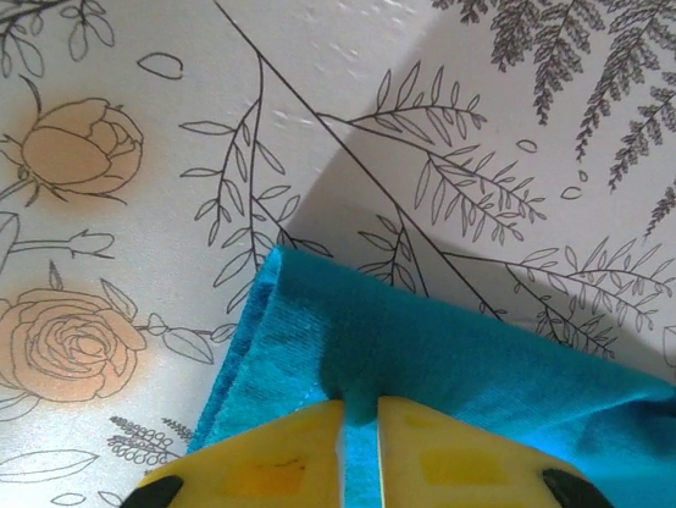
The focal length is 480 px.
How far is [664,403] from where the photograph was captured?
0.122 metres

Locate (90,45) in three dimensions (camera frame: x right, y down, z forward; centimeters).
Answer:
(-3.9, -3.3, 7.6)

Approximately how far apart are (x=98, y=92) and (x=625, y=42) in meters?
0.100

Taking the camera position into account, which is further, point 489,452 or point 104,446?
point 104,446

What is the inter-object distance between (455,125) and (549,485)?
0.064m

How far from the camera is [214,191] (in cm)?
8.9

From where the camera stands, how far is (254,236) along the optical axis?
9.4cm

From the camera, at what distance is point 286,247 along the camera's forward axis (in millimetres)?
95

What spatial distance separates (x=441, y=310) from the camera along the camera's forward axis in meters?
0.102

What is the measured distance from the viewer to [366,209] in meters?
0.096

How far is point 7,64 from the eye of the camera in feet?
0.246

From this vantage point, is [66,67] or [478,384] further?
[478,384]

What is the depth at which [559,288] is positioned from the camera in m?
0.114

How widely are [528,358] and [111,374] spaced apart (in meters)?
0.089

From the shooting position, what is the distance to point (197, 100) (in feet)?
0.270

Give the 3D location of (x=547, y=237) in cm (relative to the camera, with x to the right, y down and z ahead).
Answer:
(4.8, -0.4, 10.7)

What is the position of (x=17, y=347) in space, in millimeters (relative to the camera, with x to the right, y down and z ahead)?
(-62, 18, 93)

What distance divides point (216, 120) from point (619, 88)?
0.082 metres

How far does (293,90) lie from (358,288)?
0.129 feet
